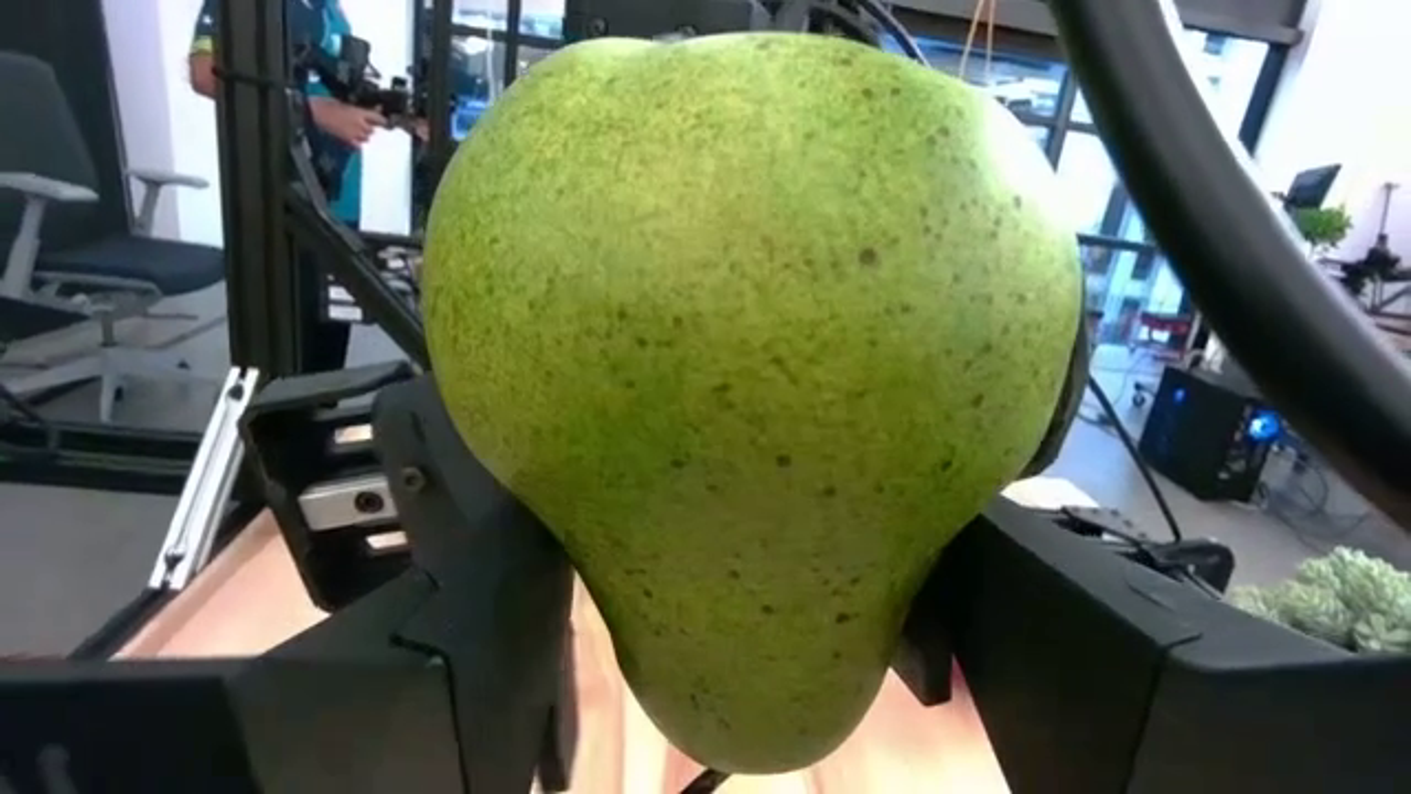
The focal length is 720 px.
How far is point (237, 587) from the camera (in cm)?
44.4
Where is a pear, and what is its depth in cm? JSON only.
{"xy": [750, 356], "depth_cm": 6.9}
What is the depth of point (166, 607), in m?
0.42
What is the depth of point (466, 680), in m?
0.07
